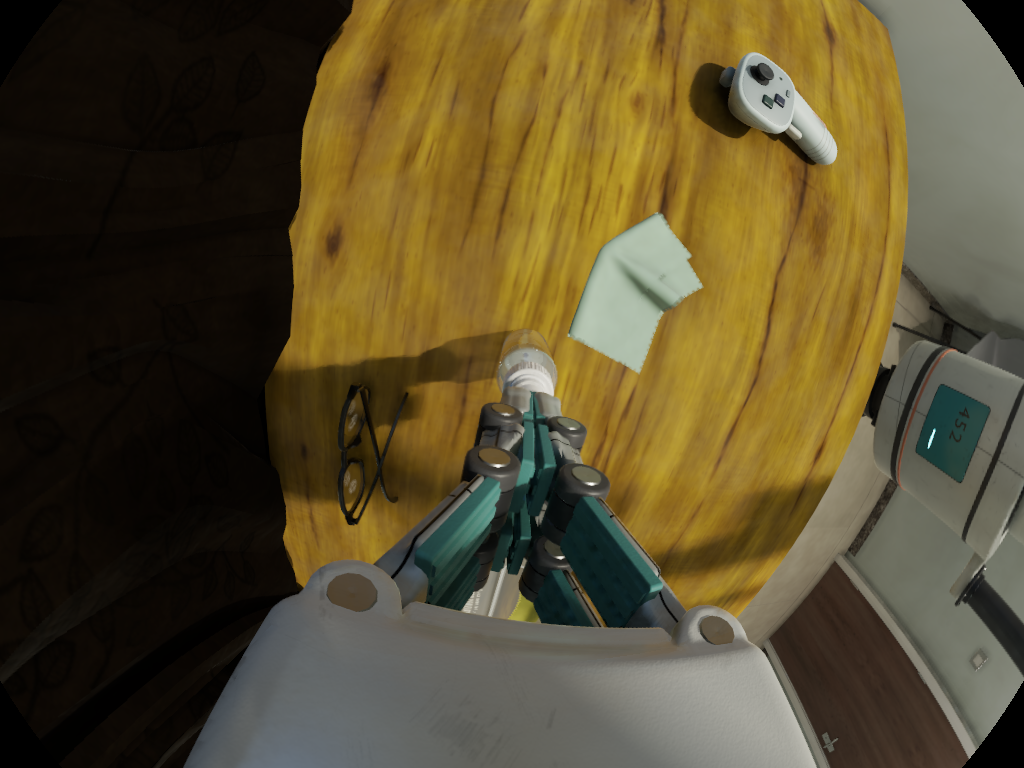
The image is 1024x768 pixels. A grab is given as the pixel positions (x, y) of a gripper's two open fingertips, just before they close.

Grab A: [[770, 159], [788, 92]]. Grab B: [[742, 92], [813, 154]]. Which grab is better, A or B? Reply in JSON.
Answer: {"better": "A", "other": "too_narrow"}

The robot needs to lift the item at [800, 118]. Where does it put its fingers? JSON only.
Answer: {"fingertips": [[769, 77], [800, 155]]}

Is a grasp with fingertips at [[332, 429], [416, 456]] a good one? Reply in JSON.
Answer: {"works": true}

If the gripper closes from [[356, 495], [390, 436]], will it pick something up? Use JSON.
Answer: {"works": false, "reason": "too_narrow"}

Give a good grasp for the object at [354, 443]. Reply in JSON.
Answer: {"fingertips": [[328, 445], [419, 459]]}

